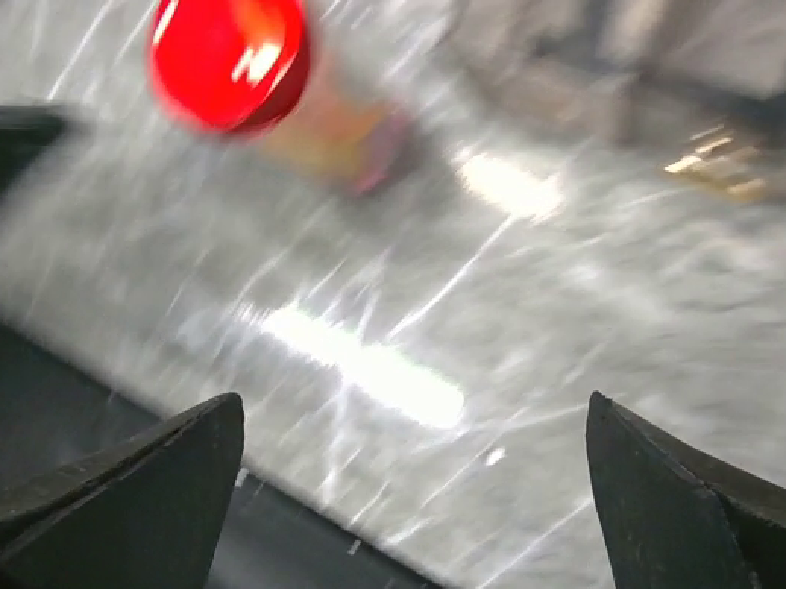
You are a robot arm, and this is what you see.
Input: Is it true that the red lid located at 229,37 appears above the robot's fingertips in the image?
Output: Yes.
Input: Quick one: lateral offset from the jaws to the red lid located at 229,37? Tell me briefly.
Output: 0.065 m left.
